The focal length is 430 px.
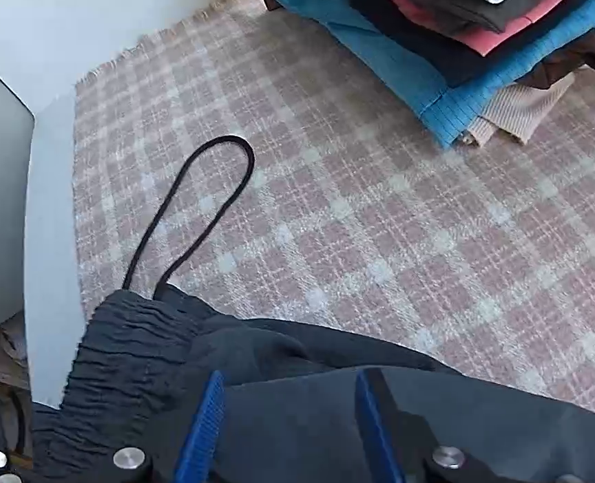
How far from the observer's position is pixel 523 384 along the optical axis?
0.607 feet

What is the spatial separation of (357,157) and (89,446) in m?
0.231

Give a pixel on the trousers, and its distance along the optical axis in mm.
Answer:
(527, 470), 142 mm

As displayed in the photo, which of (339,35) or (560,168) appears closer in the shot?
(560,168)

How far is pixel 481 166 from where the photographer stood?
253mm

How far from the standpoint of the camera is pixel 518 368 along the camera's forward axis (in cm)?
19.0

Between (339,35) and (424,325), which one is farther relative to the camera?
(339,35)

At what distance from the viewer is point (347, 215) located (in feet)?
0.854

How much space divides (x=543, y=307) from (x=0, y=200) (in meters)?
0.639

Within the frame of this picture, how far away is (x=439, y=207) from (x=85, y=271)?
25.5 centimetres

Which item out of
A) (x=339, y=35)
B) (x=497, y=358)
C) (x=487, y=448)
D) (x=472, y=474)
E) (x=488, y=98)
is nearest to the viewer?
(x=472, y=474)

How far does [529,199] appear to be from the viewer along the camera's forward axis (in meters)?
0.235

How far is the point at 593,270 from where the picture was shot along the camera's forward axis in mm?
204

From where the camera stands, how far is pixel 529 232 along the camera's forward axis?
0.740ft

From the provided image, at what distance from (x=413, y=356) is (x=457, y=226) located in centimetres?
8.7

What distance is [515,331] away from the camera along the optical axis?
7.89 inches

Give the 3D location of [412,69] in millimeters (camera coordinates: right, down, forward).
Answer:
(78, -117, 263)

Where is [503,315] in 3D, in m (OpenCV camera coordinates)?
(0.111, 0.039, 0.207)
